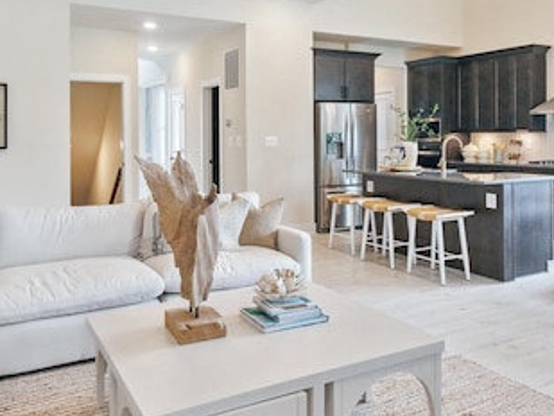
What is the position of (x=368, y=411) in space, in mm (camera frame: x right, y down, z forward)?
(407, 884, 2518)

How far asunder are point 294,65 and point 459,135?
286 centimetres

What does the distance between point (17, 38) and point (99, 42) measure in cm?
183

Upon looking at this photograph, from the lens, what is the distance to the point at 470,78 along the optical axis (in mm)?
7849

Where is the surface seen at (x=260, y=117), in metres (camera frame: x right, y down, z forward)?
(-0.18, -1.12, 7.04)

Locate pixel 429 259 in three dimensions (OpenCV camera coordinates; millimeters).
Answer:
(1410, 470, 5146)

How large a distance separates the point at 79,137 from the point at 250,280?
6634 millimetres

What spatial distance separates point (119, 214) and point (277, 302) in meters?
1.84

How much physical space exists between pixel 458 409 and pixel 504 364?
0.62 metres

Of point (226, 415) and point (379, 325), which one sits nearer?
point (226, 415)

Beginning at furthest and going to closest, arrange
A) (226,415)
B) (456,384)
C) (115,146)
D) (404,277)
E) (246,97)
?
(115,146) > (246,97) > (404,277) > (456,384) > (226,415)

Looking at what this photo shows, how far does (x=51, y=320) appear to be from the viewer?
314cm

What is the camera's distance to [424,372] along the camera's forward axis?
2112mm

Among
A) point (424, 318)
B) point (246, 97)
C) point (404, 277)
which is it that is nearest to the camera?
point (424, 318)

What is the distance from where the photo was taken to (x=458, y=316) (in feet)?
12.5

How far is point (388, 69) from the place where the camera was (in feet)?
31.4

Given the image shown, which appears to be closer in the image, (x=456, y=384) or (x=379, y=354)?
(x=379, y=354)

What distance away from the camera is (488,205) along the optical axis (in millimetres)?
4732

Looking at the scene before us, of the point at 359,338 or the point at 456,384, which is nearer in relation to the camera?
the point at 359,338

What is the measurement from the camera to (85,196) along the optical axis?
976cm

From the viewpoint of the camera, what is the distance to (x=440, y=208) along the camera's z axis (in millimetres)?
5092

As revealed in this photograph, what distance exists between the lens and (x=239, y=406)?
1.78 metres

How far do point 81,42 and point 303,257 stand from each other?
5.08 metres
